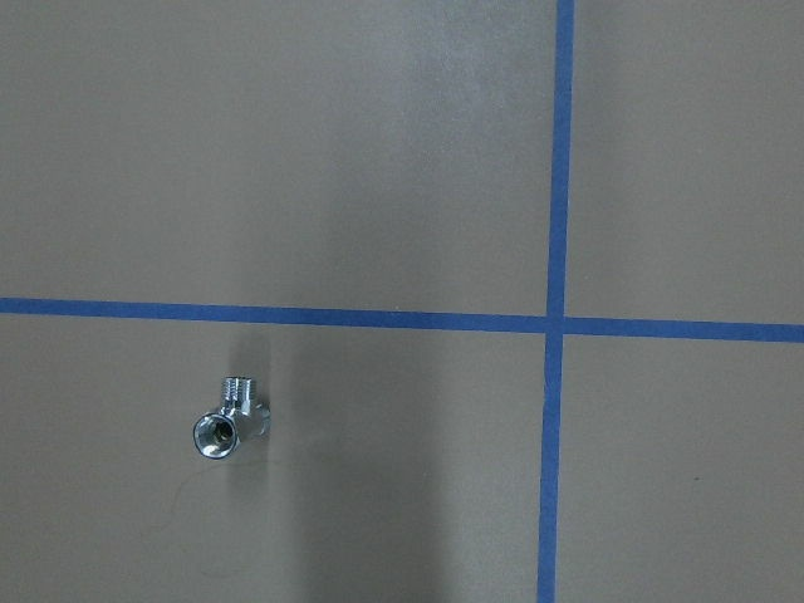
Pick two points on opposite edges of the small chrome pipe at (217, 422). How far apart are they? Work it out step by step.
Real size ~ 4.1 cm
Endpoints: (194, 437), (256, 399)
Apparent size = sqrt((256 - 194)**2 + (437 - 399)**2) = 73 px
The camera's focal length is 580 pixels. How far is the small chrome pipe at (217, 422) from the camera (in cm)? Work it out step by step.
Distance from the camera = focal length * real size / apparent size = 580 * 4.1 / 73 = 32.6 cm
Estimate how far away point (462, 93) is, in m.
0.354
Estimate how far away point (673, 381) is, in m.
0.337
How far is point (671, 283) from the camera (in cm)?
33.9
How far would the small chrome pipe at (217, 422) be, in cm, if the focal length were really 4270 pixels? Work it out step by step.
Distance from the camera = focal length * real size / apparent size = 4270 * 4.1 / 73 = 239.8 cm
